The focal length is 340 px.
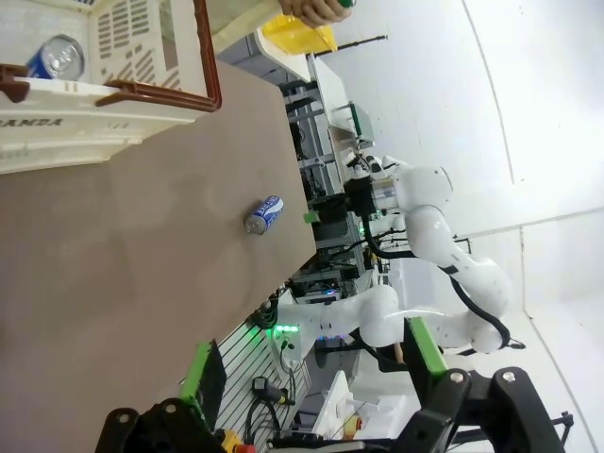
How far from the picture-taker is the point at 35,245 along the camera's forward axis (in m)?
0.302

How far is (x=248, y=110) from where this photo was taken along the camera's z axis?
2.859 ft

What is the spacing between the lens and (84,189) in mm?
381

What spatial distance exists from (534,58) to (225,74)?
470.2 cm

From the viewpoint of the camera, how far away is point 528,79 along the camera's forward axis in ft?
11.731

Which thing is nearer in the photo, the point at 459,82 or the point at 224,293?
the point at 224,293

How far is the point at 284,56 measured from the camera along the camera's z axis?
127.3 cm

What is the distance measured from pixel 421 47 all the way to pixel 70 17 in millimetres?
4590

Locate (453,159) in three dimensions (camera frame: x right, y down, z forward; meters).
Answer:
(1.973, -0.951, 4.158)

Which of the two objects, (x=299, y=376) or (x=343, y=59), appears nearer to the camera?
(x=299, y=376)

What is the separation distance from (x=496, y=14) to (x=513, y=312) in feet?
14.017

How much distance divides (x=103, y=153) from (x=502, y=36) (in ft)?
16.395

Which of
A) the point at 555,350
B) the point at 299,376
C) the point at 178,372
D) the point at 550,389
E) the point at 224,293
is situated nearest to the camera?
the point at 178,372

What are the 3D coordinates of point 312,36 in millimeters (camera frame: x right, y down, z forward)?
(35, -741, 1152)

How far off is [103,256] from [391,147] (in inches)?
171.47

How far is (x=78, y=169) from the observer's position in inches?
14.74

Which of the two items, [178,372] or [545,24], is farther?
[545,24]

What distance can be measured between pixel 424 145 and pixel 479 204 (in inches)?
42.94

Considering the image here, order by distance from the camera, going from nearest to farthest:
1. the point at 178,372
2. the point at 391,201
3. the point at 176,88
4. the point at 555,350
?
the point at 176,88
the point at 178,372
the point at 391,201
the point at 555,350

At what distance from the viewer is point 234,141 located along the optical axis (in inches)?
30.55

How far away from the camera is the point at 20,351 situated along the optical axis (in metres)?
0.256

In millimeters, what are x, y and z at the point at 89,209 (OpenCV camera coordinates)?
(-278, -29, 385)

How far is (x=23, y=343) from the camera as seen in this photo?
10.33 inches
